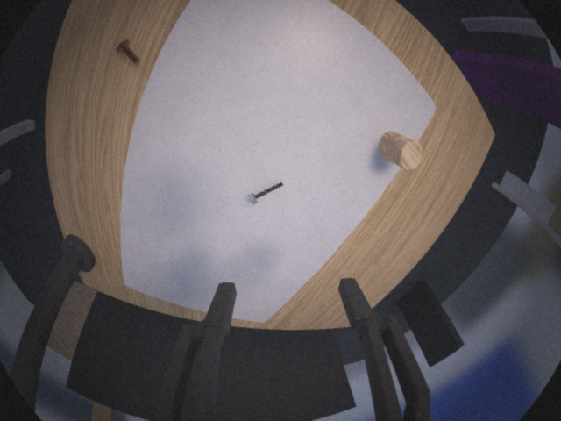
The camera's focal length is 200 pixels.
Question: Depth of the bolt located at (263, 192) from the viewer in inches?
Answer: approx. 9.6in

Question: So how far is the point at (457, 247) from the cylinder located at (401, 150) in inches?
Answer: approx. 98.8in

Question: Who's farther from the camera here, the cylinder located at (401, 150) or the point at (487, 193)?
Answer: the point at (487, 193)

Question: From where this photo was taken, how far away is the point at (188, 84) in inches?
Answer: approx. 6.6in

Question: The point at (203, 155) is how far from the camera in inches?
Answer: approx. 8.4in

